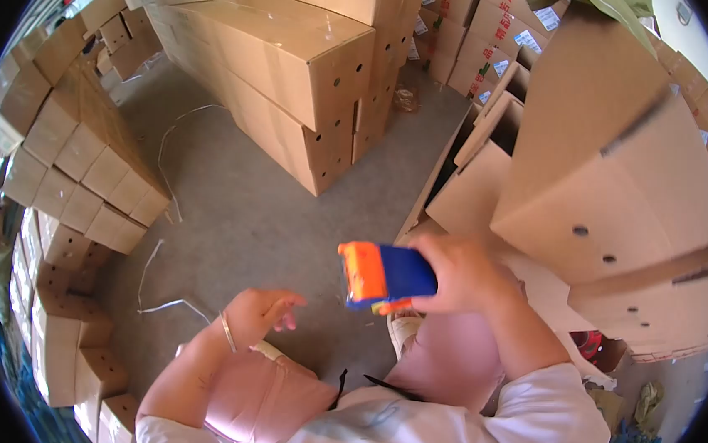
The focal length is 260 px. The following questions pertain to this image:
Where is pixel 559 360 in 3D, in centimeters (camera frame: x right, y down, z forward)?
(27.6, 19.1, 22.2)

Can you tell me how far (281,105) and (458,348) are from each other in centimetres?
56.4

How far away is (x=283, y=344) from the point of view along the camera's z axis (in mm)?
683

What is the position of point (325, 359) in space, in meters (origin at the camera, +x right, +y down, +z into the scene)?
(-0.083, 0.403, 0.666)

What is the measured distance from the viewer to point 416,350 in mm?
386

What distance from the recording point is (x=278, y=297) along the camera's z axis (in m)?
0.317

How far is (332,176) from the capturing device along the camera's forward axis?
0.826 m

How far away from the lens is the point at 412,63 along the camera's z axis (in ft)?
3.373

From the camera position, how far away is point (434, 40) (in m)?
0.883

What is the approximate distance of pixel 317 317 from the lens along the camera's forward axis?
0.713m

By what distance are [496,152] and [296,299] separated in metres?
0.361

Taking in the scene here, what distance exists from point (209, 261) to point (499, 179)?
32.29 inches

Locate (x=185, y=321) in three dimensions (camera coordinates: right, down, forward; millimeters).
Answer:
(-571, 341, 677)

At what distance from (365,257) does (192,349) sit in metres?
0.248

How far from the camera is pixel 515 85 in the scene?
0.470m

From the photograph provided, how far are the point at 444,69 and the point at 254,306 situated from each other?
3.940ft

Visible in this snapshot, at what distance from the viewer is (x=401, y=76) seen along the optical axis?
1023mm

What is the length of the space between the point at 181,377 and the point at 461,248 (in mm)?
388
